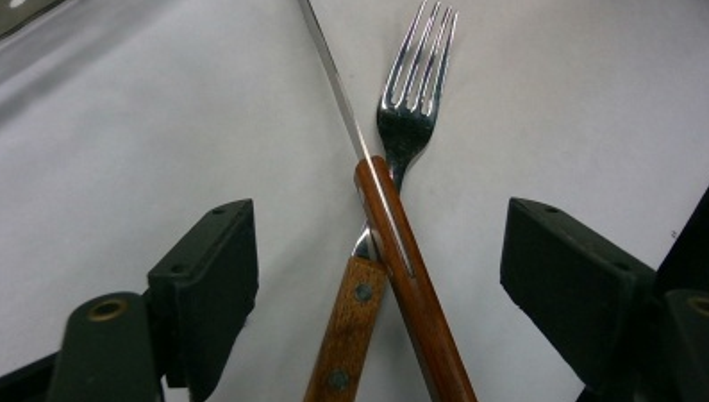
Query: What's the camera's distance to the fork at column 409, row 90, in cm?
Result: 15.8
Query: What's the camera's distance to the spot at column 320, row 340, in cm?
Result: 12.8
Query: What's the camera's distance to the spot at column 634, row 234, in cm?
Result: 15.9
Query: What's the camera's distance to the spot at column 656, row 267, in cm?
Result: 15.7
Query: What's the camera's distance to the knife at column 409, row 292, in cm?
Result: 11.2
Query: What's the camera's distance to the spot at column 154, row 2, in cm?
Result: 14.8
